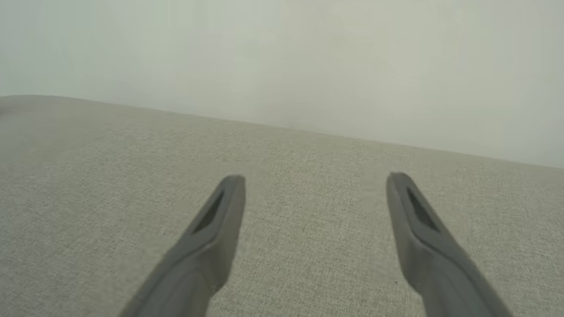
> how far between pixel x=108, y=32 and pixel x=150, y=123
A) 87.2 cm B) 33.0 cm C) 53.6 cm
B
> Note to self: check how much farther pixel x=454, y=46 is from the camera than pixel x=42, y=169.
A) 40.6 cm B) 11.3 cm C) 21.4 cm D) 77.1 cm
B
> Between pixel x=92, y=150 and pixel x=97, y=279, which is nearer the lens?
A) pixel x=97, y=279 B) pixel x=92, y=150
A
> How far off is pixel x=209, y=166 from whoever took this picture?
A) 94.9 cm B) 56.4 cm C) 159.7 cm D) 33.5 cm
D
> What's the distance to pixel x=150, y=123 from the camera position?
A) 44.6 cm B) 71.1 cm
A
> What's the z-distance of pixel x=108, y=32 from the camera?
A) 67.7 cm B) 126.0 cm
A
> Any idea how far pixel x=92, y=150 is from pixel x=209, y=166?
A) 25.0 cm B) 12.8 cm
B
